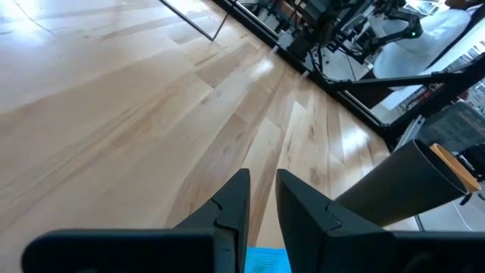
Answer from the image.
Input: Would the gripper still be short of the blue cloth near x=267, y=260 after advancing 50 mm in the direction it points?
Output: yes
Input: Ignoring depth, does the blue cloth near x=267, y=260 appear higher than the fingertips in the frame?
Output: no
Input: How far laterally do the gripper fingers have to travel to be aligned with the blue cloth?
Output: right 10 mm
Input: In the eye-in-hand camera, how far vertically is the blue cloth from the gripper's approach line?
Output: down 121 mm
